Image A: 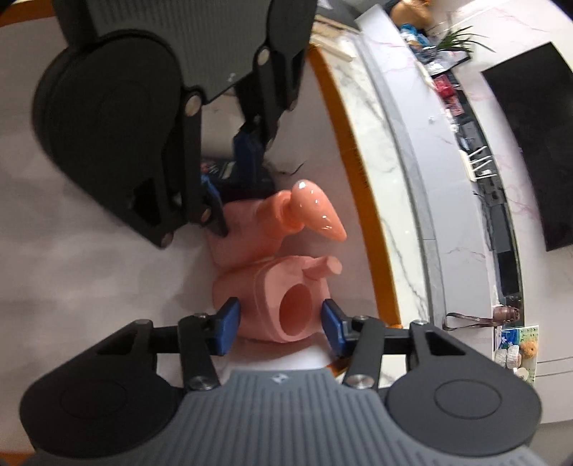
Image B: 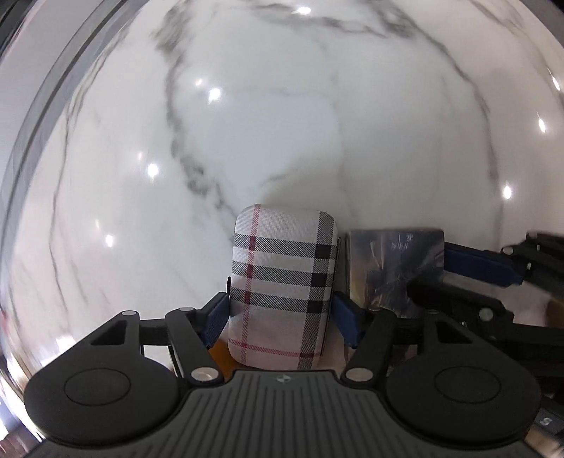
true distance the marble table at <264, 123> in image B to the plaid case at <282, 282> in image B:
9.9 centimetres
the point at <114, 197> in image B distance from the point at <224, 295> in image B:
13.2 centimetres
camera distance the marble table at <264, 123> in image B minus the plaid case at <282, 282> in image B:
2.7 centimetres
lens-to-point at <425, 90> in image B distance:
13.7 centimetres
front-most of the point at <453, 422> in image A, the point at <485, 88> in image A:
the point at <453, 422> in image A
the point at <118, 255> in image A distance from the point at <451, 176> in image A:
163.1 centimetres
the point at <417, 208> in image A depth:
132.9 centimetres
